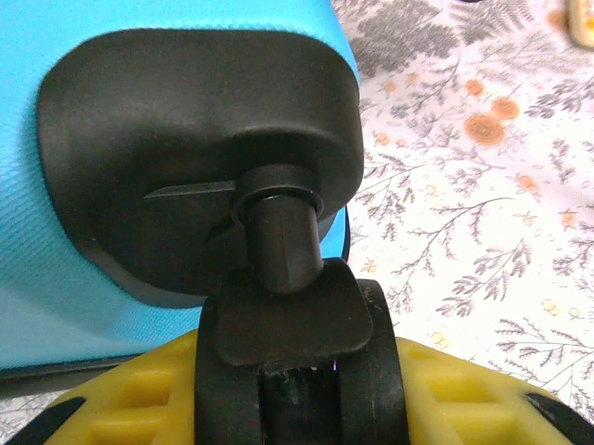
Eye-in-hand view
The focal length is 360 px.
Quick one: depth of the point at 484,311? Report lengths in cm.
28.4 centimeters
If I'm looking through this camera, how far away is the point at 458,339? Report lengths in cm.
27.4 centimeters
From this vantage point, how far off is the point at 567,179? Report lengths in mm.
340 millimeters
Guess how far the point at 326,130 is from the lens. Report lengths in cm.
7.9 centimeters
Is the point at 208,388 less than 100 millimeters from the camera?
yes
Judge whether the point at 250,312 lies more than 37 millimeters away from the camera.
yes
